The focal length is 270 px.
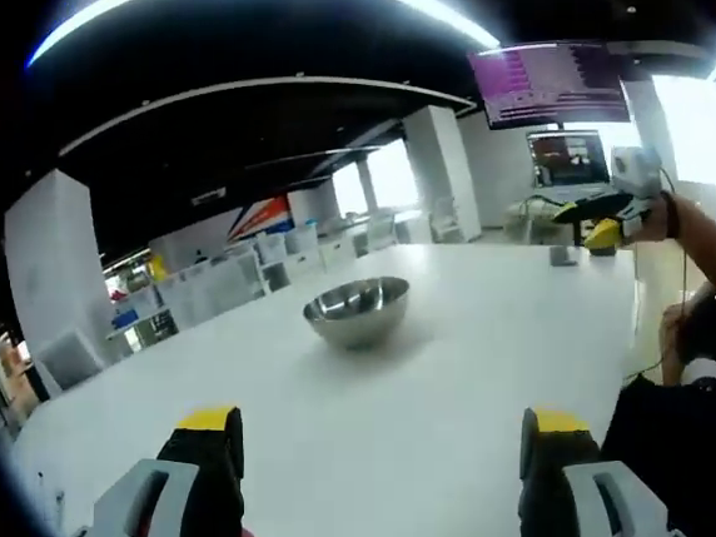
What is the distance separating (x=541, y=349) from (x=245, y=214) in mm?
8310

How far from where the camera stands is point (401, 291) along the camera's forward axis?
19.93 inches

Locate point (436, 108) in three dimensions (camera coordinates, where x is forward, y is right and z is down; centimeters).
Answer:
(386.1, 128.1, -281.2)

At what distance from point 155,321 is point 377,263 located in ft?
7.42

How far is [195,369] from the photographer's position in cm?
54.3

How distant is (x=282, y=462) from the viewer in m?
0.24

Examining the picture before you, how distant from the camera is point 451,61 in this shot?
260.7 cm

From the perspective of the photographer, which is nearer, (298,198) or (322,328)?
(322,328)

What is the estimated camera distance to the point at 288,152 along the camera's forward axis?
16.166 feet

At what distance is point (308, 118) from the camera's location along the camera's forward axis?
12.098 ft

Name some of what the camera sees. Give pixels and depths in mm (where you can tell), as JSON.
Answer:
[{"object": "stainless steel bowl", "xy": [357, 312]}, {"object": "white table", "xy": [450, 381], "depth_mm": 314}]

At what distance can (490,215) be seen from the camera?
464.3cm

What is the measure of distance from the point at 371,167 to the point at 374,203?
0.90 m

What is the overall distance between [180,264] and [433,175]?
7248 millimetres

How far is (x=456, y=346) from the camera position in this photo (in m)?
0.39

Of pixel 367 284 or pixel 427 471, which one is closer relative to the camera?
pixel 427 471

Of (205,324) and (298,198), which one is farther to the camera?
(298,198)

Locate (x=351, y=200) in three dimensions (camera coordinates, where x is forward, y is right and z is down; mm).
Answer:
(6682, -193, -1736)
